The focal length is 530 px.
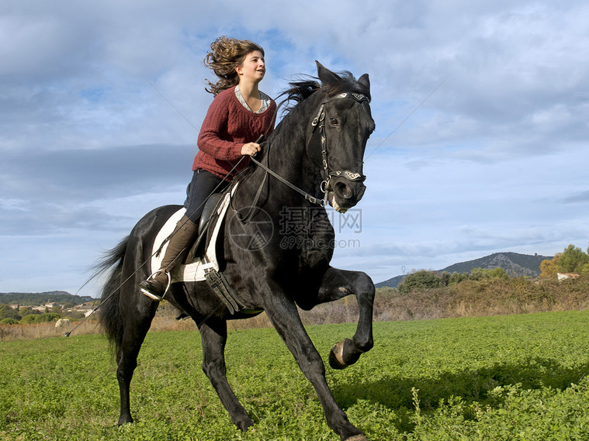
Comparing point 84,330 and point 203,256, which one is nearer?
point 203,256

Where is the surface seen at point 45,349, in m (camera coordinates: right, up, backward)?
(-10.57, -5.46, -22.53)

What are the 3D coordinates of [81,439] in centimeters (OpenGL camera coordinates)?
(-215, -222, -534)

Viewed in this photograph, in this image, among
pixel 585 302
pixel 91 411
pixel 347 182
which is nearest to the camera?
pixel 347 182

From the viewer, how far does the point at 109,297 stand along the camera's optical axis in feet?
23.9

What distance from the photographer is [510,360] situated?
8910mm

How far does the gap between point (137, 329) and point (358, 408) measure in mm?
2905

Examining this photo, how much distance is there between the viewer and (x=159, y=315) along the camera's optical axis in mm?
37428

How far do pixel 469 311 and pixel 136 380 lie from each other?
2994 centimetres

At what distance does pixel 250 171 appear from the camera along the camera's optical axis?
518cm

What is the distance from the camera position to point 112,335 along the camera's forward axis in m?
7.28

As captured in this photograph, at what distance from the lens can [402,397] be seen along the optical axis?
20.5 feet

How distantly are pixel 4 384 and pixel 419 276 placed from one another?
142 feet

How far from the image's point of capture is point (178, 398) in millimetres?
7154

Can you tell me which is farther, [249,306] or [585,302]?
[585,302]

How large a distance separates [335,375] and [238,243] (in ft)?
14.1

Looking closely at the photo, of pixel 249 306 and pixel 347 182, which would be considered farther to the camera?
pixel 249 306

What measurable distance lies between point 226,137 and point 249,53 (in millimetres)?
909

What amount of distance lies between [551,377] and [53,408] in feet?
22.9

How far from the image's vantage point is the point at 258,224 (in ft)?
15.3

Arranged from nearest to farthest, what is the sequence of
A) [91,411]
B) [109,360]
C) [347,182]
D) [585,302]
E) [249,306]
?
[347,182]
[249,306]
[91,411]
[109,360]
[585,302]

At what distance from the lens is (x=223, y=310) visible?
5.40 metres

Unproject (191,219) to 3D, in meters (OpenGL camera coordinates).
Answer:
(-1.04, 0.01, -5.34)
